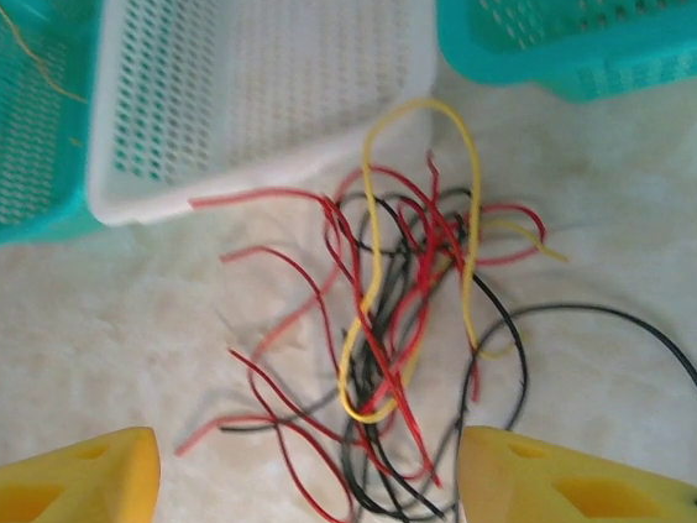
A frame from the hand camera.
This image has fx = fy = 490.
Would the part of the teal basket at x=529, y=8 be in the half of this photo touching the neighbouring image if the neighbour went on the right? yes
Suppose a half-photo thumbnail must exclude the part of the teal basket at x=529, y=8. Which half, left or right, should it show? left
